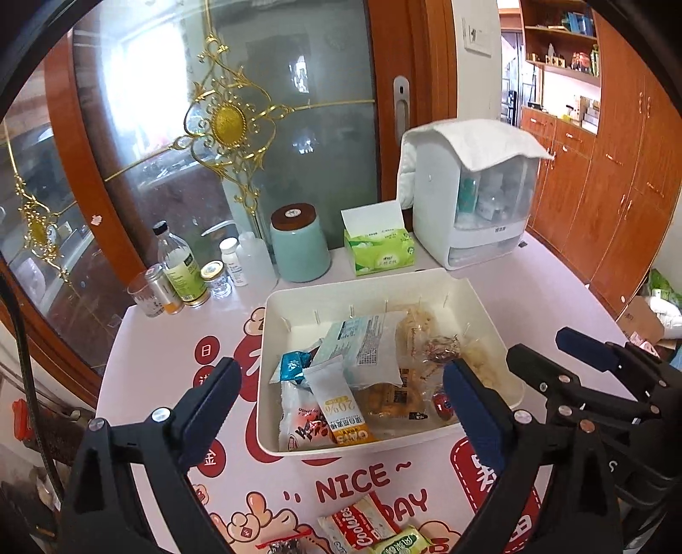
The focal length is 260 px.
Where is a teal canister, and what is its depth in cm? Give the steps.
Location: (300, 243)
Endpoints: (273, 249), (325, 236)
Size in pixels = √((325 - 273)² + (249 - 236)²) = 54 px
Real size ≈ 10.3 cm
Distance from the camera = focal length × real size / size in pixels = 260 × 10.3 / 54 = 49.6 cm
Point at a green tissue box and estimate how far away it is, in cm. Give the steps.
Location: (379, 244)
Endpoints: (344, 244), (407, 231)
Size in pixels = √((407 - 344)² + (244 - 231)²) = 64 px
Real size ≈ 13.4 cm
Distance from the camera = focal length × real size / size in pixels = 260 × 13.4 / 64 = 54.4 cm
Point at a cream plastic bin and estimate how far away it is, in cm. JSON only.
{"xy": [430, 281], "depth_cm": 41.6}
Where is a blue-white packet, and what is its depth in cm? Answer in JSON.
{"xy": [293, 367], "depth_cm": 33.3}
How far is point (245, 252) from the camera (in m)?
0.47
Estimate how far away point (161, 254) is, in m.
0.43
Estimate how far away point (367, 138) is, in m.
0.49
